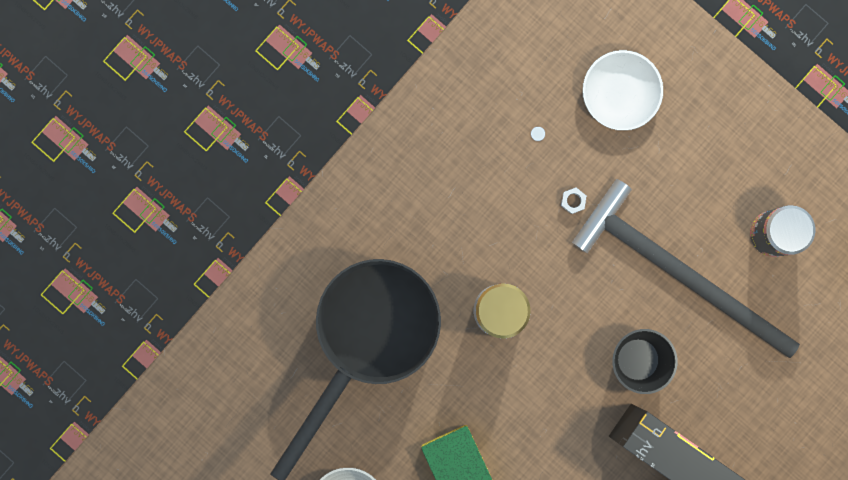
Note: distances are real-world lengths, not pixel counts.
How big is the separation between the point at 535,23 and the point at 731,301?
1.575 ft

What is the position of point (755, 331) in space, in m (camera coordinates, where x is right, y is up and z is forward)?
(0.464, -0.128, 2.354)

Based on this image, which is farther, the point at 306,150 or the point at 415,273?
the point at 306,150

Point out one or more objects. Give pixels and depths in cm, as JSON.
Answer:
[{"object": "pot", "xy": [368, 336], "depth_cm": 237.0}, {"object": "nut", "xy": [567, 206], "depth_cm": 236.4}]

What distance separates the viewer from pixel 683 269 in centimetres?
235.3

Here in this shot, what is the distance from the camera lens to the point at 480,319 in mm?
2265

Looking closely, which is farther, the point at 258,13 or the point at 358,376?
the point at 258,13

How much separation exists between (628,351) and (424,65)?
497 mm

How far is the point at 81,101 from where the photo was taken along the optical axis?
3.084m

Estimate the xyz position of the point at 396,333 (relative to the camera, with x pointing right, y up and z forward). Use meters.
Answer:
(-0.039, -0.132, 2.371)

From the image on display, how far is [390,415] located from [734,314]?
0.503m

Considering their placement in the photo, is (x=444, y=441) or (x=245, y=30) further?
(x=245, y=30)

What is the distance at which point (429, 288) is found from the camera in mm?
2282

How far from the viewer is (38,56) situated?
3088 mm

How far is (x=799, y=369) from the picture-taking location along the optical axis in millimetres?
2373

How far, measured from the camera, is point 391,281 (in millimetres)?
2373

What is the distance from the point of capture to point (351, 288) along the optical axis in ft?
7.785

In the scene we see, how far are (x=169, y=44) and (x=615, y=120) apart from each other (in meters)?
1.045
